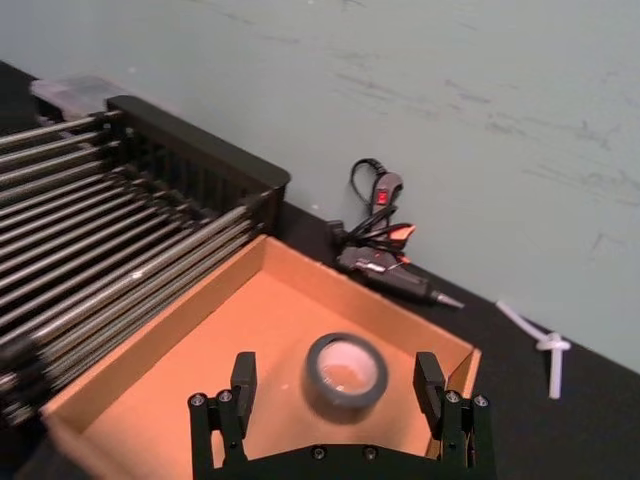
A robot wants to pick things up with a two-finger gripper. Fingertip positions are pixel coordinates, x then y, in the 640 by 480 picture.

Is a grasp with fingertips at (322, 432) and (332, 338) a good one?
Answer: Yes

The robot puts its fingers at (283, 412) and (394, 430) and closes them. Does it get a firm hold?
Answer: No

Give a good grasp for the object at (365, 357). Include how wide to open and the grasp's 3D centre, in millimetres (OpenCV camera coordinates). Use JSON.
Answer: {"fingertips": [[290, 360], [393, 407]], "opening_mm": 81, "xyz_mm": [13, 99, 284]}

